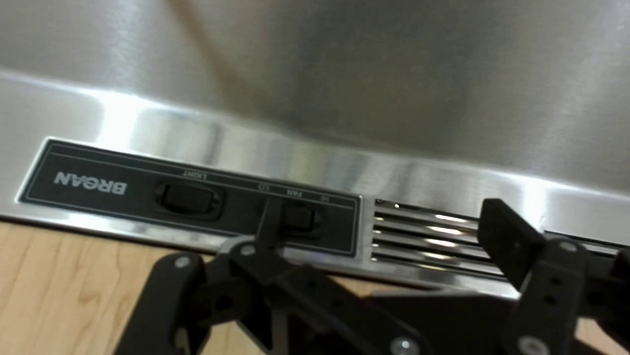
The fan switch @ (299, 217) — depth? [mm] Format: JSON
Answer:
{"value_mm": 163}
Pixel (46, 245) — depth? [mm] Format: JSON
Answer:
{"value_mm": 149}
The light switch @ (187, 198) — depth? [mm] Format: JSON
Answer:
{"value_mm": 161}
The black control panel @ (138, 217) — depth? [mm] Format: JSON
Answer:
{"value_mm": 156}
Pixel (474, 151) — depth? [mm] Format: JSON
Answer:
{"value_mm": 181}
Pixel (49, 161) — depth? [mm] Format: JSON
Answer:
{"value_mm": 159}
